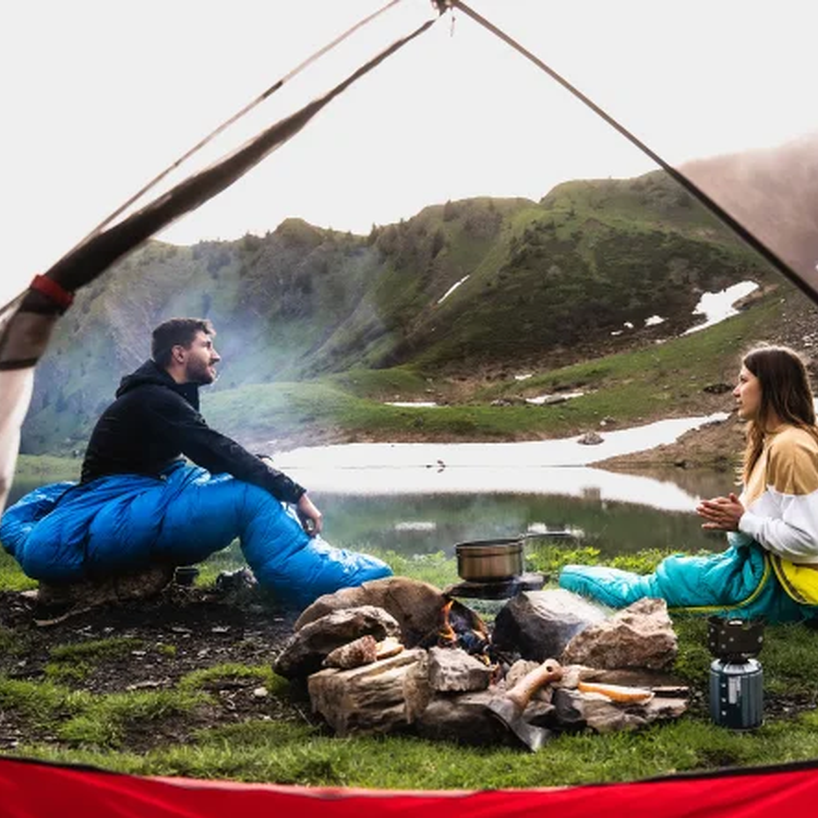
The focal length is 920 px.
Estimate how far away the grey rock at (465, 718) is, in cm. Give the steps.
Edges: (416, 733), (503, 721)
Real span ≈ 31.8 cm
Apparent span = √((503 − 416)² + (733 − 721)²) = 88 px
Depth = focal length × real span ÷ apparent span = 920 × 31.8 ÷ 88 = 332.5 cm
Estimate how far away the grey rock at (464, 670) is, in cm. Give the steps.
Edges: (427, 669), (495, 669)
Real span ≈ 25.6 cm
Apparent span = 495 − 427 = 68 px
Depth = focal length × real span ÷ apparent span = 920 × 25.6 ÷ 68 = 346.4 cm
